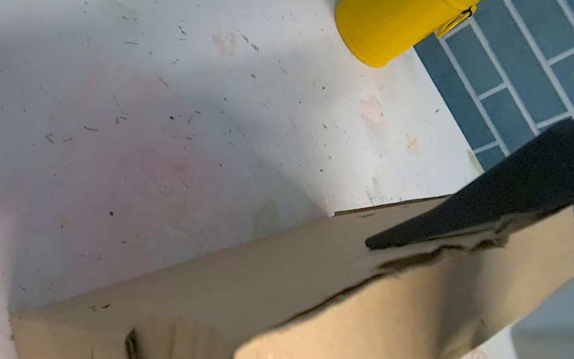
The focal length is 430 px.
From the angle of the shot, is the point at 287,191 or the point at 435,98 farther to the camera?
the point at 435,98

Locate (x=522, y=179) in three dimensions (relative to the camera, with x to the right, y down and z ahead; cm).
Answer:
(7.0, 0.1, 15.8)

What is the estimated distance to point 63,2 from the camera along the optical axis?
303 mm

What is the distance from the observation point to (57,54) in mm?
284

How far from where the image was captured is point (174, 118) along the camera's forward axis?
1.107 feet

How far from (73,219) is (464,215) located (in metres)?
0.216

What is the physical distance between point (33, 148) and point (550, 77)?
62.5cm

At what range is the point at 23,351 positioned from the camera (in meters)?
0.196

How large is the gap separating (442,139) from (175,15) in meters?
0.381

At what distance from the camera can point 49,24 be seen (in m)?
0.288

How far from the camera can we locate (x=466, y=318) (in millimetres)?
191

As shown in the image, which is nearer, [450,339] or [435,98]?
[450,339]

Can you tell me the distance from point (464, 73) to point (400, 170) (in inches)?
9.58

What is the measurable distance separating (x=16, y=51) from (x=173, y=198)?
15.0 centimetres

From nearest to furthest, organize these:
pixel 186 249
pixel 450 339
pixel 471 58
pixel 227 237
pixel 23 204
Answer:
1. pixel 450 339
2. pixel 23 204
3. pixel 186 249
4. pixel 227 237
5. pixel 471 58

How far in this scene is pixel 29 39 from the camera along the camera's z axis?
27.4 cm

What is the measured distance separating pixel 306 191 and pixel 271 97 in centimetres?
9.1

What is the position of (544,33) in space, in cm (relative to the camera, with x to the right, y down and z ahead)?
(29.6, -16.3, 63.0)

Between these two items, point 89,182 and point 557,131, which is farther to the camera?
point 89,182

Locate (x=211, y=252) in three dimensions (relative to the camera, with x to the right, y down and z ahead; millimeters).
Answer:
(-60, 53, 318)

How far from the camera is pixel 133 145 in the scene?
303 millimetres

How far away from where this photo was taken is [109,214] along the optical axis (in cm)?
27.3

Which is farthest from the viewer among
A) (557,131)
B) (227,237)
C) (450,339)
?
(227,237)
